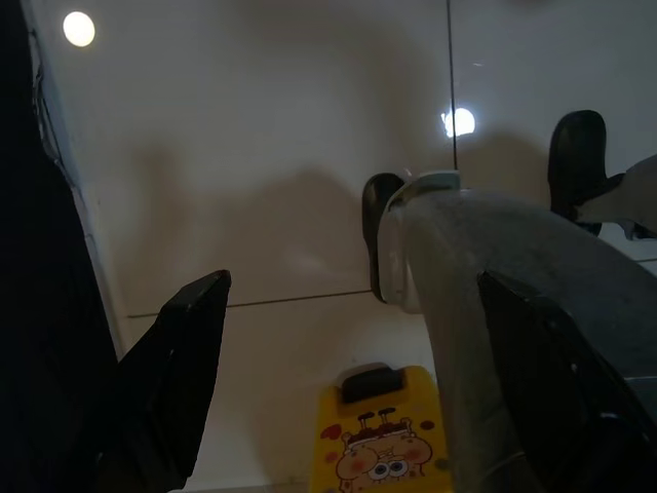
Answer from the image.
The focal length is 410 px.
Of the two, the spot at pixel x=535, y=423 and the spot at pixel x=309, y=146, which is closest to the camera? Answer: When the spot at pixel x=535, y=423 and the spot at pixel x=309, y=146 are compared by distance to the camera, the closer is the spot at pixel x=535, y=423.
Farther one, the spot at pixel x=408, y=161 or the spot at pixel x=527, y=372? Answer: Depth comparison of the spot at pixel x=408, y=161 and the spot at pixel x=527, y=372: the farther is the spot at pixel x=408, y=161.
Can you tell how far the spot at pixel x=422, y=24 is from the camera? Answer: From the viewpoint of this photo, the spot at pixel x=422, y=24 is 50.3 cm away.
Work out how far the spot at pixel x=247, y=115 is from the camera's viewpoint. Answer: In camera coordinates, the spot at pixel x=247, y=115 has a depth of 52.6 cm.
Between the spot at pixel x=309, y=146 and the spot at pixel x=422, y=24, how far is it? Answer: The spot at pixel x=422, y=24 and the spot at pixel x=309, y=146 sit about 20.4 cm from each other.
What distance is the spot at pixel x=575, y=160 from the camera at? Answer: The image puts the spot at pixel x=575, y=160 at a depth of 51.3 cm.
